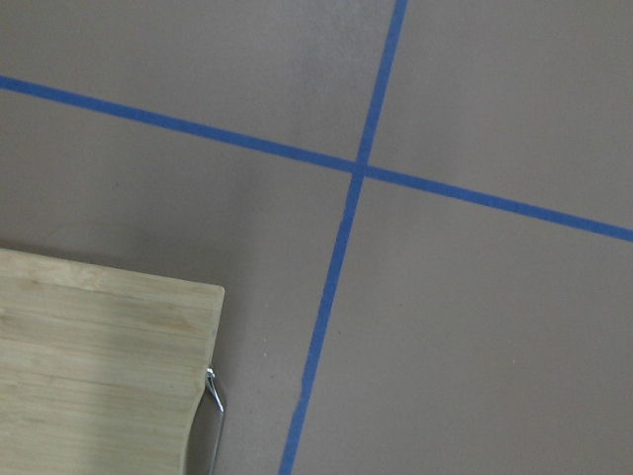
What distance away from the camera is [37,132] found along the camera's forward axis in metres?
0.363

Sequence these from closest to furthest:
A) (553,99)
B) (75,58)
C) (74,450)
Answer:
1. (74,450)
2. (75,58)
3. (553,99)

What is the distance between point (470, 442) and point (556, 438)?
75mm

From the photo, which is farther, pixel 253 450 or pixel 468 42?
pixel 468 42

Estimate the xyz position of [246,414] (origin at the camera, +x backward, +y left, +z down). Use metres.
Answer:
(-0.367, 0.056, 0.143)

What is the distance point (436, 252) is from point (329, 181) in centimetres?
10.8

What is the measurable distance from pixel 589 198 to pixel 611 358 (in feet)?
0.456

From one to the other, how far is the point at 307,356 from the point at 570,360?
0.224 metres

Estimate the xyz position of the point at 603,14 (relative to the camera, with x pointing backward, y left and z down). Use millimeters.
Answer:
(-401, -254, -196)

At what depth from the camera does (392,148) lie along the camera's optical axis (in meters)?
0.383

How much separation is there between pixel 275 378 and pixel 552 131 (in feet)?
1.033

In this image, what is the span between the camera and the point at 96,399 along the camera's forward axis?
13.44 inches

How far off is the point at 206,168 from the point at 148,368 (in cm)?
16.2

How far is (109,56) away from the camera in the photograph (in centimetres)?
36.9

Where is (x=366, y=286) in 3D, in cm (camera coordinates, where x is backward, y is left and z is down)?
(-37.8, -4.1, 4.2)

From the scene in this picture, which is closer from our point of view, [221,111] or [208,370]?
[208,370]

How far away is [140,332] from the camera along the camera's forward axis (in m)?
0.345

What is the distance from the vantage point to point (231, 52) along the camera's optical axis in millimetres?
376

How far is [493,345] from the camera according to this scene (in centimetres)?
38.4

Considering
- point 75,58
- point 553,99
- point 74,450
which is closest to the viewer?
point 74,450

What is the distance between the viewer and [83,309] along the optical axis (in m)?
0.343

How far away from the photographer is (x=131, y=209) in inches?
14.42

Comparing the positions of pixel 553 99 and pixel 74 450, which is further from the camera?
pixel 553 99
